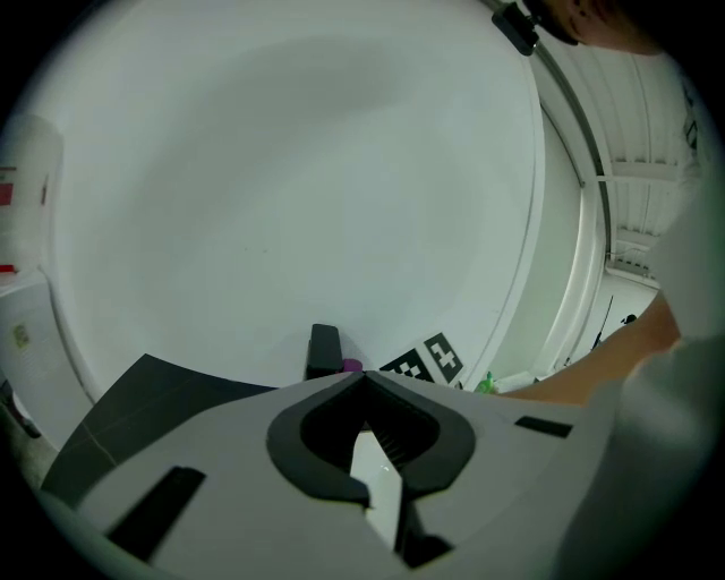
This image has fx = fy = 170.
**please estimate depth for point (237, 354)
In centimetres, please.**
28.5 centimetres

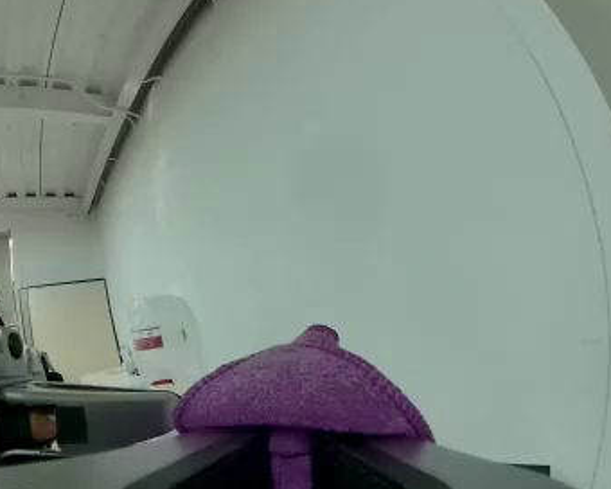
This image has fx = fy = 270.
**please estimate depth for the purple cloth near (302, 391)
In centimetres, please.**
8.3 centimetres

